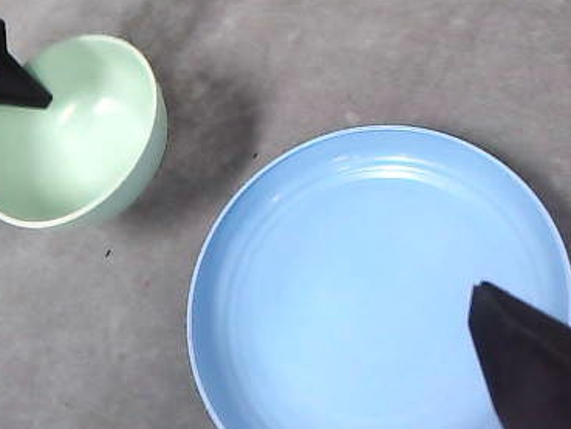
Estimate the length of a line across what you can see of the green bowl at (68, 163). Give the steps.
Actual size: about 13.3 cm
Edges: (2, 219), (145, 60)
Size in the image = sqrt((145 - 2)^2 + (219 - 60)^2) = 214 px
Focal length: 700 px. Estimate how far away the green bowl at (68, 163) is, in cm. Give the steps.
Distance from the camera = focal length * actual size / size in the image = 700 * 13.3 / 214 = 43.5 cm
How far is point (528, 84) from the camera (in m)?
0.400
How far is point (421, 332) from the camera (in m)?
0.356
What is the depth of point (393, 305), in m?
0.368
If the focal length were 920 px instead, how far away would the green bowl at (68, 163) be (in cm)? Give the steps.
Distance from the camera = focal length * actual size / size in the image = 920 * 13.3 / 214 = 57.2 cm
